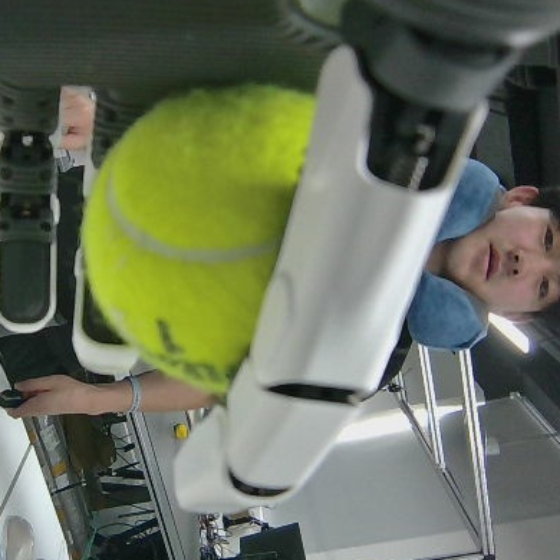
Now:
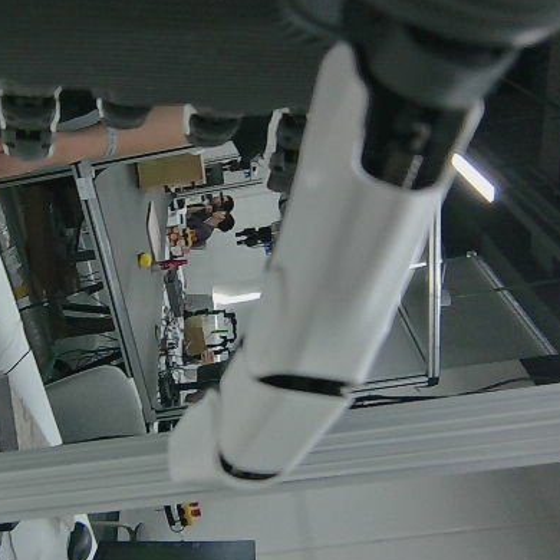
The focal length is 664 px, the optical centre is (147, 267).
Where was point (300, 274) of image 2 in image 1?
moved
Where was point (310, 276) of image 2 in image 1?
moved
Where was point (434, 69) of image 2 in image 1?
on the gripper
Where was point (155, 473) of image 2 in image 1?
out of view
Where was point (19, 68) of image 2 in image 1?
on the gripper
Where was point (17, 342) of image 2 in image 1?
out of view
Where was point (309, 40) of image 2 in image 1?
on the gripper
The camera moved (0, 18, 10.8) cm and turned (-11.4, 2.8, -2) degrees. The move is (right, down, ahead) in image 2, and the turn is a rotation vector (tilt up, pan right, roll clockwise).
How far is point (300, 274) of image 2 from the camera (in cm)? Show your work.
In image 1: it moved, so can't triangulate
Estimated depth ≈ 9.4 cm
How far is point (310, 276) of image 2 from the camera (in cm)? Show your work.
In image 1: it moved, so can't triangulate
Estimated depth ≈ 9.2 cm
